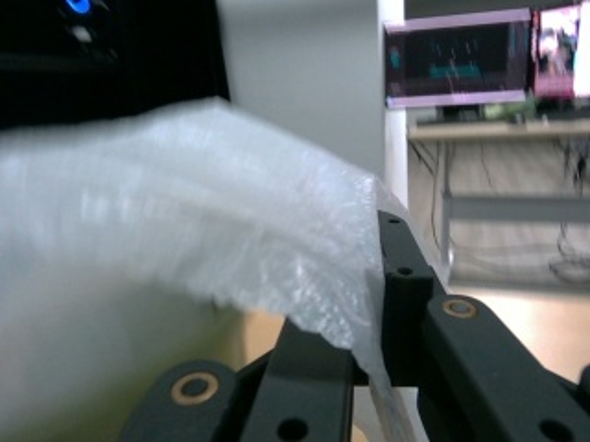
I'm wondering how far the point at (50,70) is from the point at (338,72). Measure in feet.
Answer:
approximately 3.5 ft
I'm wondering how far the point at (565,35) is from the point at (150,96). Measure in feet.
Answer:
approximately 5.3 ft
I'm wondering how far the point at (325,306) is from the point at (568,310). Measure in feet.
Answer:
approximately 1.8 ft
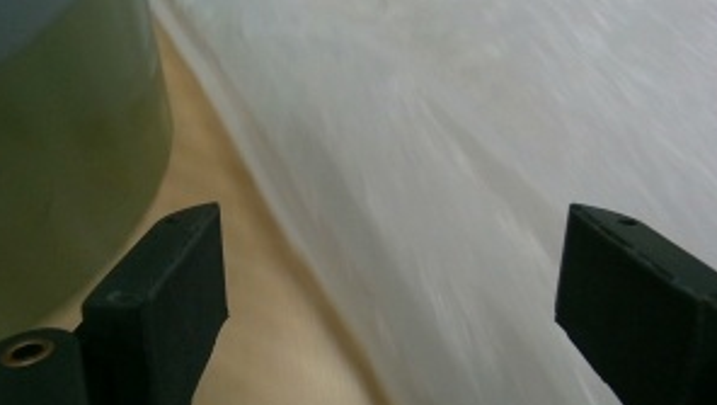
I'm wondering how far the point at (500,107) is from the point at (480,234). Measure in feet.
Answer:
approximately 0.2 ft
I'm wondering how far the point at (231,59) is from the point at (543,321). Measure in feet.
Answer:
approximately 0.5 ft
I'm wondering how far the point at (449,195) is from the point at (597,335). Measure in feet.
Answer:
approximately 0.3 ft
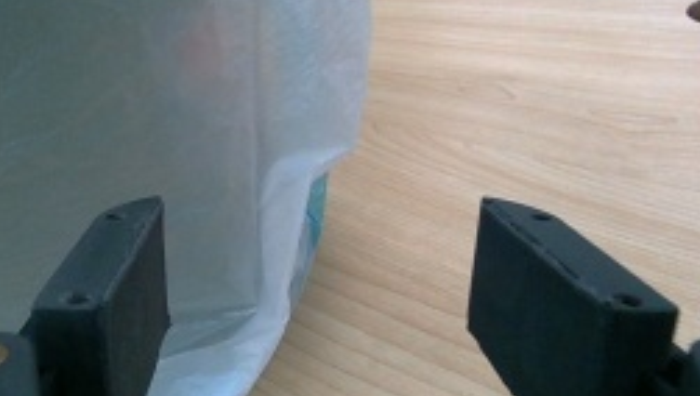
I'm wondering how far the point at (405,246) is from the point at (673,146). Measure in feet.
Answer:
approximately 0.4 ft
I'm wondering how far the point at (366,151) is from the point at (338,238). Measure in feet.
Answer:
approximately 0.2 ft
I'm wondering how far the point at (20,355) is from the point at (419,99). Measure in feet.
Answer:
approximately 1.0 ft
